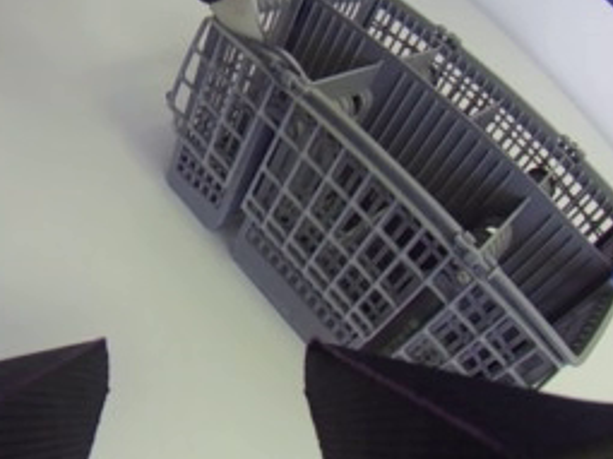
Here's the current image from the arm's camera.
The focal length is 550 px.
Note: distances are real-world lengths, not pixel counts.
How far is the point at (118, 130) from the point at (164, 407)?
18.0cm
I want the one farther from the camera, the point at (479, 114) or the point at (51, 227).
the point at (479, 114)
For this photo, is the point at (54, 27) or the point at (272, 159) closer to the camera?
the point at (272, 159)
I want the one farther from the camera, the point at (164, 407) or the point at (118, 130).
the point at (118, 130)
Checking: how far is the point at (51, 227) from the point at (49, 219)?
0.5cm
